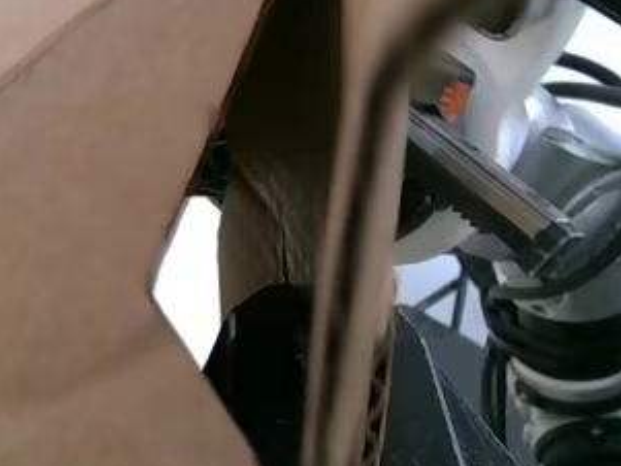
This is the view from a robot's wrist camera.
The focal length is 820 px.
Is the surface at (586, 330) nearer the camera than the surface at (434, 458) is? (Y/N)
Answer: N
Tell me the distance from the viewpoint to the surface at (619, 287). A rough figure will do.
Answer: 32 centimeters
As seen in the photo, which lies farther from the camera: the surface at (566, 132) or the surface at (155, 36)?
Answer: the surface at (566, 132)
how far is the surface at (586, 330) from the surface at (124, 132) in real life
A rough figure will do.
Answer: 31 centimeters
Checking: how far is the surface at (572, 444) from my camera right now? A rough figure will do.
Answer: 37 centimeters
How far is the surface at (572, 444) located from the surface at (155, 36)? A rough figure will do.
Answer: 35 centimeters
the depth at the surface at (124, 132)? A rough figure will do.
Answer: 6 centimeters
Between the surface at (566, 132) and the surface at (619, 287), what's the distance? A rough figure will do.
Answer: 8 centimeters
